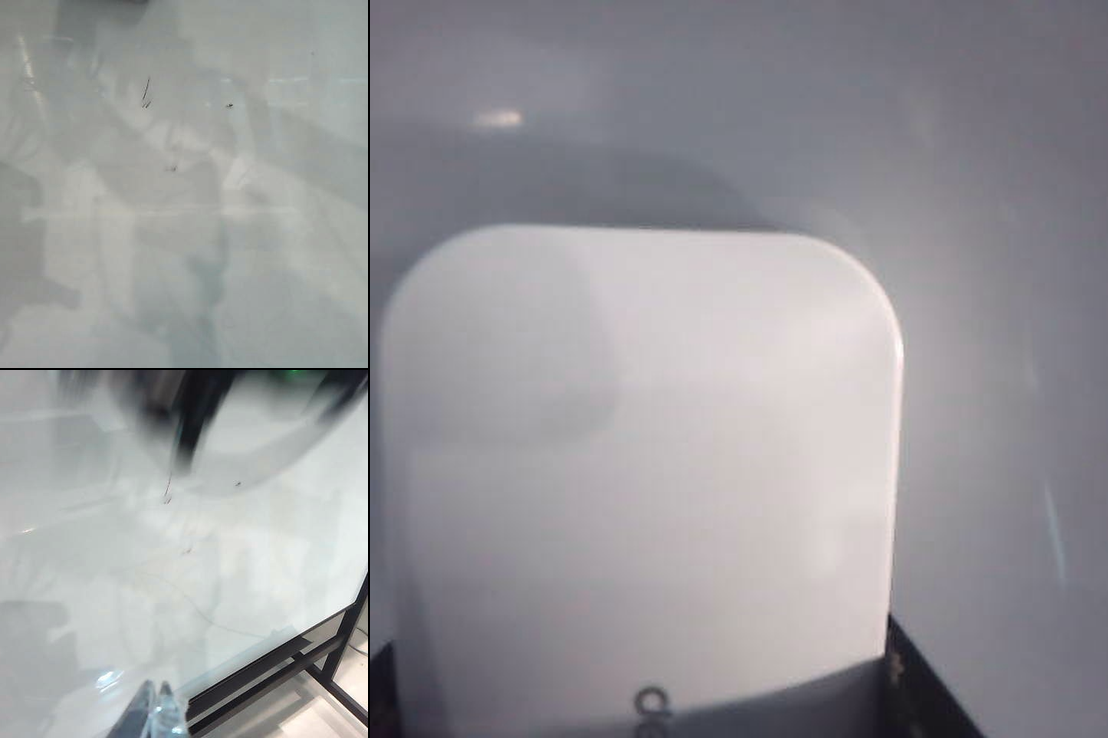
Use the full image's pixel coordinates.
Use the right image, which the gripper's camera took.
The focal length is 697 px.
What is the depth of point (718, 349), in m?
0.085
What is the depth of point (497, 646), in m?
0.083
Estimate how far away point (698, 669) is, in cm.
8.8
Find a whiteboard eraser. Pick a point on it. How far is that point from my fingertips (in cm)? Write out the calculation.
Where the fingertips would meet: pixel (656, 638), depth: about 9.6 cm
Whiteboard eraser: pixel (641, 477), depth: about 8.4 cm
Forward = object depth - fingertip depth = 8.4 - 9.6 = -1.2 cm
Right of the fingertips: about -0.1 cm
Down from the fingertips: about -2.4 cm
Distance = sqrt(forward^2 + right^2 + down^2) = sqrt((-1.2)^2 + (-0.1)^2 + (-2.4)^2) = 2.7 cm
